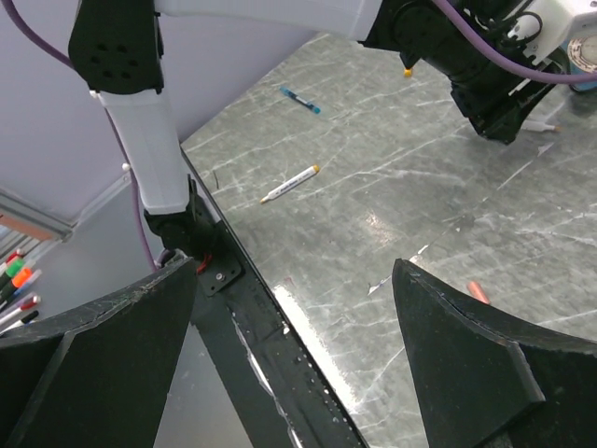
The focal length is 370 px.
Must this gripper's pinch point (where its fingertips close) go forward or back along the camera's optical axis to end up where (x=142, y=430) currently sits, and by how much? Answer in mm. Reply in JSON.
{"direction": "back", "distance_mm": 48}

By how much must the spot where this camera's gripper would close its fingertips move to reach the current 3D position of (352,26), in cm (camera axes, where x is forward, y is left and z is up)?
(16.7, -4.6, 18.8)

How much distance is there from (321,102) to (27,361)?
66.6 centimetres

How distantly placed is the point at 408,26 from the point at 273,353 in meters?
0.41

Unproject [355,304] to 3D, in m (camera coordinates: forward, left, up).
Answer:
(0.490, -0.067, -0.110)

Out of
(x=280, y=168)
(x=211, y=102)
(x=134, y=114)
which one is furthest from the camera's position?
(x=211, y=102)

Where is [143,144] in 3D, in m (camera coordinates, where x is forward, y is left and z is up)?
(0.392, 0.174, 0.084)

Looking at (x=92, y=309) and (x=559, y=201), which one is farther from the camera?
(x=559, y=201)

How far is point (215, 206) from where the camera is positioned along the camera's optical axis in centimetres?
65.4

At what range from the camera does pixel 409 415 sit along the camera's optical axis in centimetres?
41.2

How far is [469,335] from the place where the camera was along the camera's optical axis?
3.08 inches

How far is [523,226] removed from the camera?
1.500 feet

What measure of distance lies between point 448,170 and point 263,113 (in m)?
0.37

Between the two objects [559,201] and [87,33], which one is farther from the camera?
[559,201]

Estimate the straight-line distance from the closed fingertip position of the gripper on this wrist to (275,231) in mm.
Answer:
439

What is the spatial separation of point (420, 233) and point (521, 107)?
19.2cm

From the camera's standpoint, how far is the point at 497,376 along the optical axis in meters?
0.07

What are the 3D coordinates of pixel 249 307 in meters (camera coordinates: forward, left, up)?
(0.542, 0.083, -0.126)

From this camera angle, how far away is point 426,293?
106 mm

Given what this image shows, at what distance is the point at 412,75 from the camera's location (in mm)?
627

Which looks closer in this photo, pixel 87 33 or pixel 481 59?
pixel 87 33

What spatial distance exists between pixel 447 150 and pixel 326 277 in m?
0.26

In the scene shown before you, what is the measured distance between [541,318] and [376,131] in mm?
355

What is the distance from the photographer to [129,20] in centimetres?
26.8

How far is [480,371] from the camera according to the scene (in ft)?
0.24

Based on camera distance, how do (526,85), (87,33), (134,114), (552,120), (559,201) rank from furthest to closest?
(552,120) → (559,201) → (526,85) → (134,114) → (87,33)

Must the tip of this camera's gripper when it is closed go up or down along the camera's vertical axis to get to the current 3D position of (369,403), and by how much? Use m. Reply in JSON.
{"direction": "down", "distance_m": 0.196}
